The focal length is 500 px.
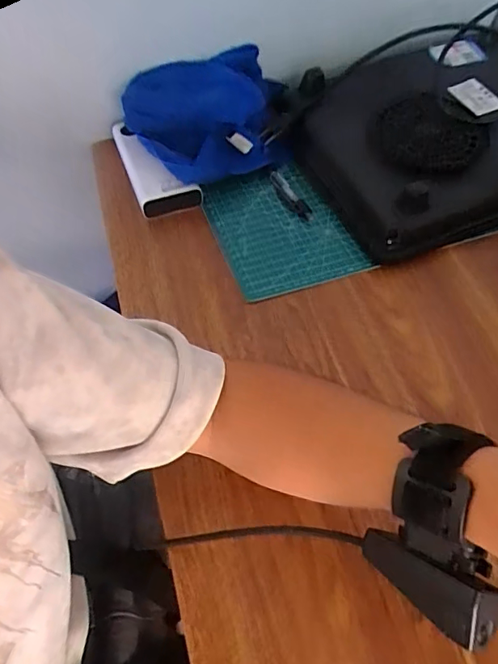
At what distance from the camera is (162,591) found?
0.499 meters

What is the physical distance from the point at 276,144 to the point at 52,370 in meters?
0.424

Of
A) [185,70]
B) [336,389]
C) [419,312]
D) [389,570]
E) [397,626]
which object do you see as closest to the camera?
[389,570]

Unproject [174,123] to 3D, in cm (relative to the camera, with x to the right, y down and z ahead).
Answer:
(-8.7, -24.3, 58.2)

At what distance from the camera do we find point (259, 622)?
334 mm

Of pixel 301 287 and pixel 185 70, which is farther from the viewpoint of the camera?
pixel 185 70

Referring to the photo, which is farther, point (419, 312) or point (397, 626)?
point (419, 312)

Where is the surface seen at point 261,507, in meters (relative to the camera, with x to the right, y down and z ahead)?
(0.010, 0.134, 0.380)

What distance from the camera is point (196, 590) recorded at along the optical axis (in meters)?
0.344

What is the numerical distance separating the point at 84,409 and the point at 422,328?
0.305 meters

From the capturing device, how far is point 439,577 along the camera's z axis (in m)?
0.245

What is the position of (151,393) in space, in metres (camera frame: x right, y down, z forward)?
(-0.058, 0.037, 0.297)

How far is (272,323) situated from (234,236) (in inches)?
4.73

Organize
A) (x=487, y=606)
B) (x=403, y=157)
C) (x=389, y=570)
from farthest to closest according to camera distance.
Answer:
(x=403, y=157) > (x=389, y=570) > (x=487, y=606)

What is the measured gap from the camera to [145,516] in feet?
1.662

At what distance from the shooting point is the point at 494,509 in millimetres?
216

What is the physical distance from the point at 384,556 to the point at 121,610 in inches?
11.61

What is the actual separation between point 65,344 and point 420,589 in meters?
0.226

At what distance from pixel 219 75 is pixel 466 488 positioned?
55.5 cm

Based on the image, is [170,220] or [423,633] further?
[170,220]

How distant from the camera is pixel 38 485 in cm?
30.3

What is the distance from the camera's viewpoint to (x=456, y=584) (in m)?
0.239

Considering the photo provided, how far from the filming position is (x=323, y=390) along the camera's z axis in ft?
1.004
